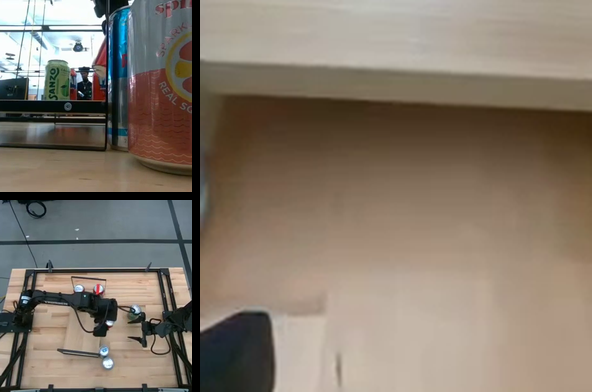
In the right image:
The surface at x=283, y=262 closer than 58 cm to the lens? Yes
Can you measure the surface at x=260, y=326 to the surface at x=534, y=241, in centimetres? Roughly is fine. roughly 16 cm
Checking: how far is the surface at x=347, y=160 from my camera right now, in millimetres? Roughly 293 mm.
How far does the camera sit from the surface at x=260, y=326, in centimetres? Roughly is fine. Somewhere near 10 cm.
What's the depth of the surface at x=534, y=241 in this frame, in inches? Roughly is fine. Roughly 10 in from the viewpoint.
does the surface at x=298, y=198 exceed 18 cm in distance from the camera Yes
